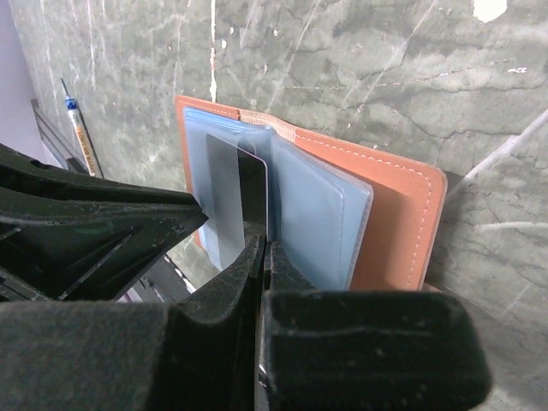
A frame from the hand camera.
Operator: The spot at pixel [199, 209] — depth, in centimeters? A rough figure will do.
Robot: 20 centimeters
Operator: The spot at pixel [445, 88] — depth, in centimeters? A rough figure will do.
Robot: 9 centimeters
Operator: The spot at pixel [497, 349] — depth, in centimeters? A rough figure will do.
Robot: 11 centimeters
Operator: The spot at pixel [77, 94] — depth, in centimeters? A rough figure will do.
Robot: 36 centimeters
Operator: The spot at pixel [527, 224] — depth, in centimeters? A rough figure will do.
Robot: 9 centimeters
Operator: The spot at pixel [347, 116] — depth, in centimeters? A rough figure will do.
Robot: 12 centimeters
